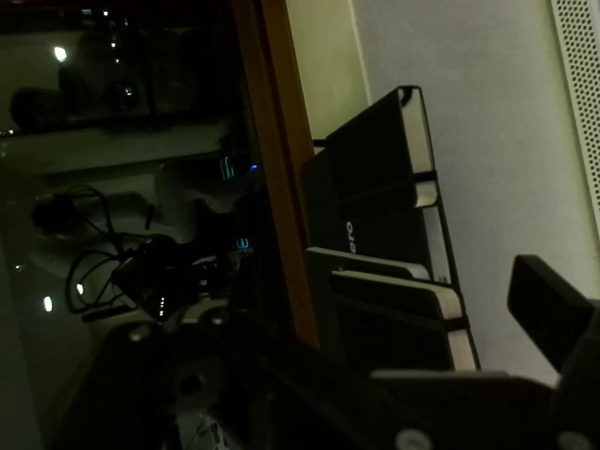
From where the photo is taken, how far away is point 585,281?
395mm

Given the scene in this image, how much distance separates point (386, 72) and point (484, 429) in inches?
12.21

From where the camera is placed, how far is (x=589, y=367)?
9.0 cm

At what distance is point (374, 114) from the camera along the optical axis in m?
0.278

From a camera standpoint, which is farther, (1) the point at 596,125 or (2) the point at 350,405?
(1) the point at 596,125

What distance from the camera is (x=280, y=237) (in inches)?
20.60

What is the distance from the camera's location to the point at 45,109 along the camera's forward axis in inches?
101.89

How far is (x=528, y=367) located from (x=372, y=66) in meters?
0.270

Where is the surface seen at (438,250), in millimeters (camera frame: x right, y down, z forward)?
(84, 15, 279)

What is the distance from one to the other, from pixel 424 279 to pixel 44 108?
2855 mm

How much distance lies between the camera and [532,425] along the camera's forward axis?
82 millimetres

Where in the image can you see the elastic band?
(426,177)

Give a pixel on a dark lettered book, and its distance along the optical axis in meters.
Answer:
[382,240], 0.328 meters

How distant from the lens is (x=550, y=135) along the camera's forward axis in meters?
0.395

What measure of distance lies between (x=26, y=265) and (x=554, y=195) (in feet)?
10.392

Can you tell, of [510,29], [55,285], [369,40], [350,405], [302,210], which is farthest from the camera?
[55,285]

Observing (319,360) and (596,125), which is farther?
(596,125)

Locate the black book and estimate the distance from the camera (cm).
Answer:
(373, 157), 28.8 cm

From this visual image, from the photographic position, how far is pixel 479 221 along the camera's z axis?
0.373 m

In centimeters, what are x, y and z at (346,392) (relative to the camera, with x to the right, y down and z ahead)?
(0.8, 3.0, 8.2)
